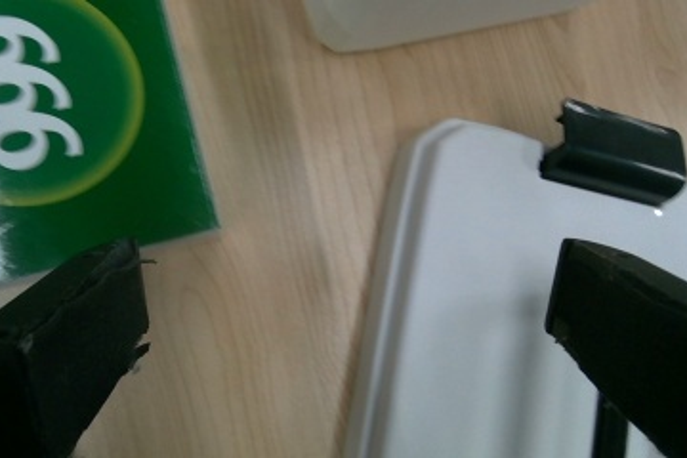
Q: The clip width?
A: around 3.5 centimeters
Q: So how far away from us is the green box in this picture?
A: around 9.7 centimeters
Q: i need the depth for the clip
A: around 17.8 centimeters
